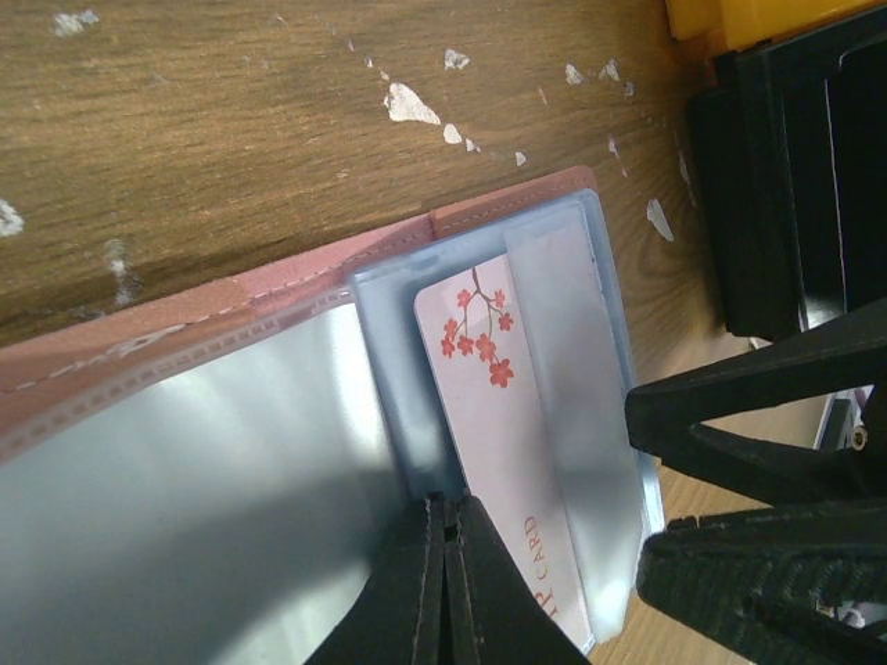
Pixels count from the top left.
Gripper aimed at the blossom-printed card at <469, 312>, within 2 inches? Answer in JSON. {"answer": true}
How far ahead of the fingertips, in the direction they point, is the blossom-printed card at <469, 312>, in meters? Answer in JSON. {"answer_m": 0.015}
